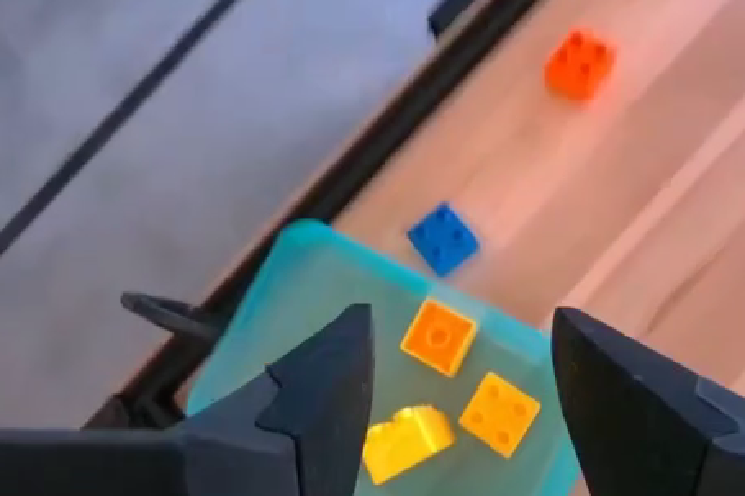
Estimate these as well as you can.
**Question:** If something is placed just left of the square orange block at pixel (x=441, y=333) in the picture, is it on the side of the square orange block at pixel (x=441, y=333) that faces the small orange-red block at pixel (x=580, y=66)?
**Answer:** no

**Question:** Would pushing the small orange-red block at pixel (x=580, y=66) to the right, as seen from the camera, move it toward the blue block at pixel (x=441, y=238)?
**Answer:** no

**Question:** Seen through the front of a slide of this image, which side holds the square yellow brick at pixel (x=500, y=411), left or right?
**Answer:** right

